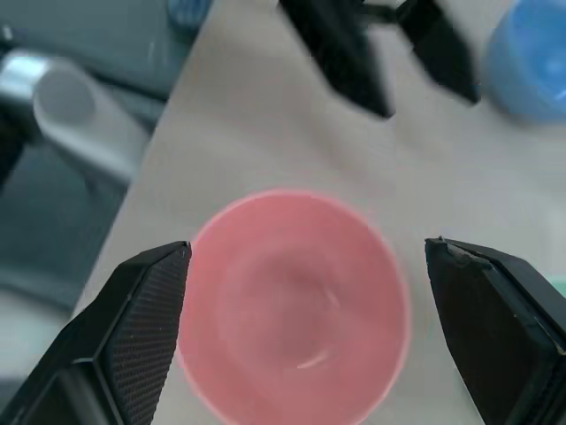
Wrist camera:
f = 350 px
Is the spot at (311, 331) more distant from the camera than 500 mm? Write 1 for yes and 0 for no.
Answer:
0
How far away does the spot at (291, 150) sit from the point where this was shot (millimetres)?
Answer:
About 277 mm from the camera.
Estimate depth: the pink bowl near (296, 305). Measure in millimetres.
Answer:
It's about 244 mm away.
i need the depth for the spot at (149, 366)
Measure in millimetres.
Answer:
71 mm.
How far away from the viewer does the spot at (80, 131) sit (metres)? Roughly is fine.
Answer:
Around 0.40 m.
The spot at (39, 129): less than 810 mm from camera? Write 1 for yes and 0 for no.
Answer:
1
